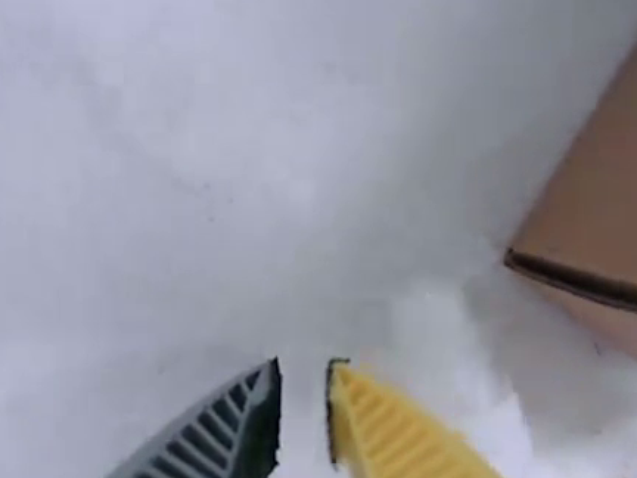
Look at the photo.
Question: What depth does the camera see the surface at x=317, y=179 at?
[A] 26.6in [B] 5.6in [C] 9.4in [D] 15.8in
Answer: [B]

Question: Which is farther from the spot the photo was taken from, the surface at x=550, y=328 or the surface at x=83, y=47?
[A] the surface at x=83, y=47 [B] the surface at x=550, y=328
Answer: [B]

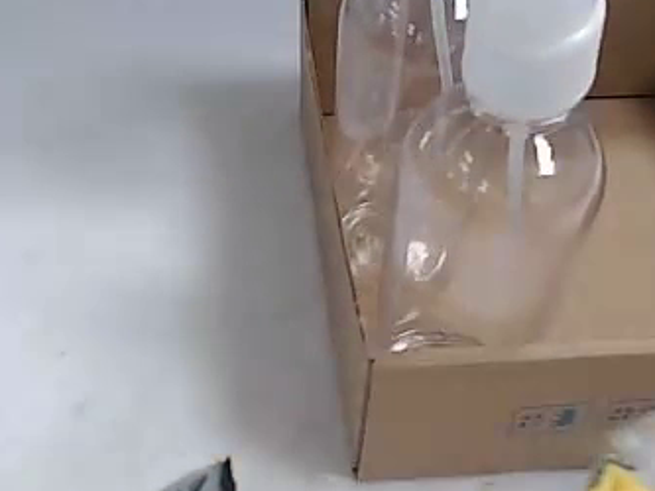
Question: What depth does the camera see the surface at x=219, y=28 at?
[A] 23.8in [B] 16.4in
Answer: [B]

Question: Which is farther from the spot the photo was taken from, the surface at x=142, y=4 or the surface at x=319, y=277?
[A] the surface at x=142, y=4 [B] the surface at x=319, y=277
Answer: [A]

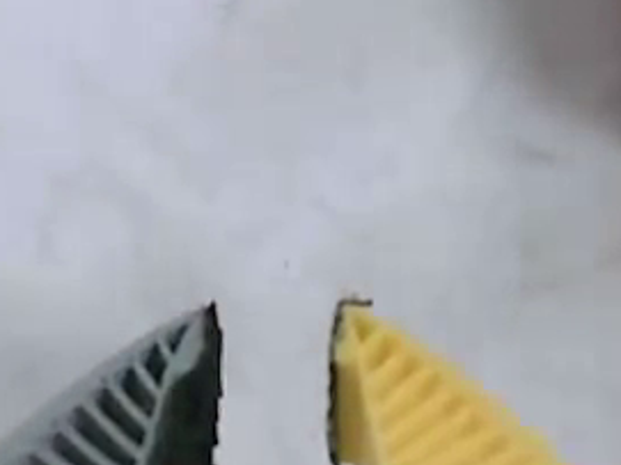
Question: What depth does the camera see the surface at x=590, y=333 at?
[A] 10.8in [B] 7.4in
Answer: [B]

